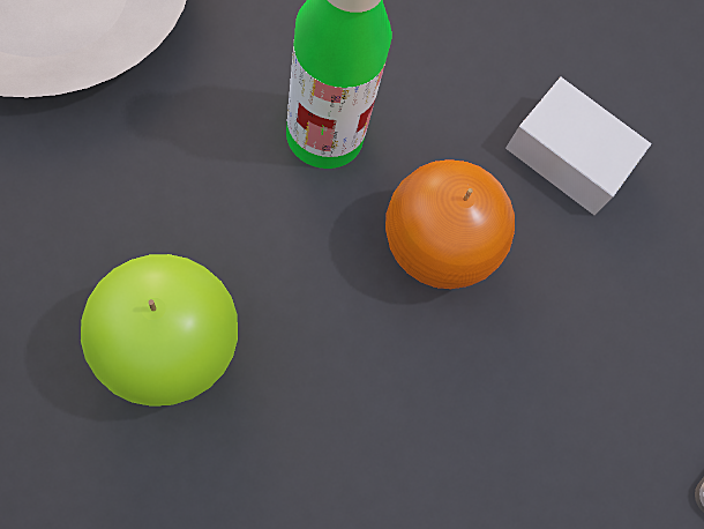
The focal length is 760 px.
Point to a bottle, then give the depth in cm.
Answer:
(338, 56), 36.8 cm

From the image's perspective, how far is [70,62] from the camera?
46.2cm

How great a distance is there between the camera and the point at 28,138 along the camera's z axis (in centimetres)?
45.1

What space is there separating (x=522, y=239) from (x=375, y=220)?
0.093 meters

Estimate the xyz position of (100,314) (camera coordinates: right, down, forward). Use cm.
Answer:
(-11.5, 2.3, 35.6)

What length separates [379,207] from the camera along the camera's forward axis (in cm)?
46.4

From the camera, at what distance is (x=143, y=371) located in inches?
13.87

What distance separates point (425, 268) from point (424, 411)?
0.081m

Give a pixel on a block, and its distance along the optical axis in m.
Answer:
(577, 146), 0.464 m

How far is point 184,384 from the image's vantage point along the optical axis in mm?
362

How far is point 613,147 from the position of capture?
46.8cm

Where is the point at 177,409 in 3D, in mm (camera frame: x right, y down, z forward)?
(-92, 77, 407)

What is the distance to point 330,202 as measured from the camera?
0.461 metres

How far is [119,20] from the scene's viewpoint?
1.580 ft

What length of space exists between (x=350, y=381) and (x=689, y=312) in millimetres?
219
